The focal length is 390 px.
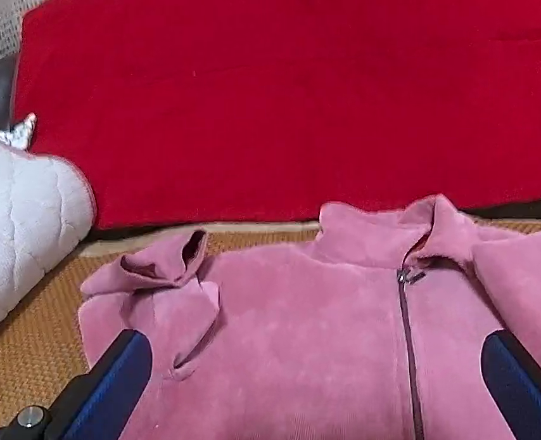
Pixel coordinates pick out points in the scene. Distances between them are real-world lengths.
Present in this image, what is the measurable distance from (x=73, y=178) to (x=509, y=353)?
0.574 m

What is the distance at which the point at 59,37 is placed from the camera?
0.621 m

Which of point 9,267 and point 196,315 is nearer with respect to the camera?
point 196,315

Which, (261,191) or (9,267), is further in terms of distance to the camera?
(261,191)

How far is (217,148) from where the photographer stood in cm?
54.0

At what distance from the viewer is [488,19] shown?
0.479 m

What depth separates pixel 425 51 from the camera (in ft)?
1.636

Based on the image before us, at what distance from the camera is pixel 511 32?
47.2cm

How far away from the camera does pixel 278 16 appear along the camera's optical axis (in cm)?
54.6

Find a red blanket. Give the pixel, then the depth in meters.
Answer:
[348, 70], 0.521 meters

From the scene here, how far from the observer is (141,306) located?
0.310 metres

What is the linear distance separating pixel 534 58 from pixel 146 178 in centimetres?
61.9

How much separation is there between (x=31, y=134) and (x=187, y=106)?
319 millimetres

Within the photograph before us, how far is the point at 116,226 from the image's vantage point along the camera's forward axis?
1.791ft

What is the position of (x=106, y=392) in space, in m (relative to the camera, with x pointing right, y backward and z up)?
(-0.044, -0.089, -0.044)

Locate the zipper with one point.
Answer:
[411, 355]

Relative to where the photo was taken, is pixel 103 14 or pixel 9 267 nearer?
pixel 9 267

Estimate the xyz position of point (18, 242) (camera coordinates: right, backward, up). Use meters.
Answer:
(-0.317, -0.415, -0.027)

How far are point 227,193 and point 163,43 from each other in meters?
0.280

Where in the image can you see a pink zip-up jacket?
(316,387)
